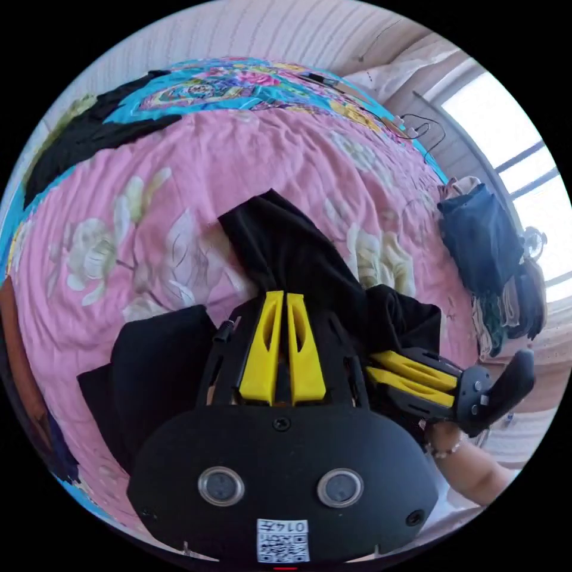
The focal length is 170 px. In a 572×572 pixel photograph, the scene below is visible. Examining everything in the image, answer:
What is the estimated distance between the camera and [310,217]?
21.2cm

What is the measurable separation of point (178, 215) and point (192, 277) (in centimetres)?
7.3

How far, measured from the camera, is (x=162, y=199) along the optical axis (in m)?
0.147

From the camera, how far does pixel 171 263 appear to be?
0.476 ft

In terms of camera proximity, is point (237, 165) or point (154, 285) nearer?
point (154, 285)

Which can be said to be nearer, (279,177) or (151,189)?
(151,189)

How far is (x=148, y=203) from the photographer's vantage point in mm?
143

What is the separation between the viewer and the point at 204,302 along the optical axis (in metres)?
0.157

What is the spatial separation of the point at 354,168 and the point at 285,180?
0.159 meters

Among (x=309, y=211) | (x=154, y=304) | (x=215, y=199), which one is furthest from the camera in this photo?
(x=309, y=211)

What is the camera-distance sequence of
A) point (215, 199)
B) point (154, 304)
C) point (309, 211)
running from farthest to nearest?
point (309, 211) > point (215, 199) > point (154, 304)

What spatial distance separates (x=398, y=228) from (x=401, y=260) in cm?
6.6

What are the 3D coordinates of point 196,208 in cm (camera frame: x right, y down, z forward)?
(-10.2, -9.4, 15.9)

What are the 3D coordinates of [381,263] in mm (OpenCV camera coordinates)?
(151, -45, 244)

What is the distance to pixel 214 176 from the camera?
6.80 inches

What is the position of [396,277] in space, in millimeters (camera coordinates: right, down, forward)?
(185, -24, 249)

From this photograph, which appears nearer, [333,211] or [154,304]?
[154,304]

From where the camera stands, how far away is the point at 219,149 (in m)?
0.181

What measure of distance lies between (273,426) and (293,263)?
0.168 meters

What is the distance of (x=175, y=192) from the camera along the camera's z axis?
0.496 feet

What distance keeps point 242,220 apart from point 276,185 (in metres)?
0.083

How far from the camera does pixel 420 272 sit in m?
0.277

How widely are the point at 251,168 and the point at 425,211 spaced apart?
45.2 centimetres
